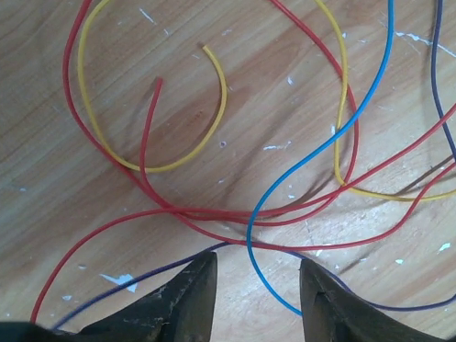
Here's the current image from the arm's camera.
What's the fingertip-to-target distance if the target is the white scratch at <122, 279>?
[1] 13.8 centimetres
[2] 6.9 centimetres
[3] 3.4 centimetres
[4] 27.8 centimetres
2
